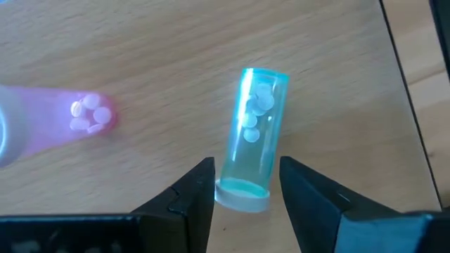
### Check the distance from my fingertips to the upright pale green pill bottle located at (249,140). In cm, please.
1.2

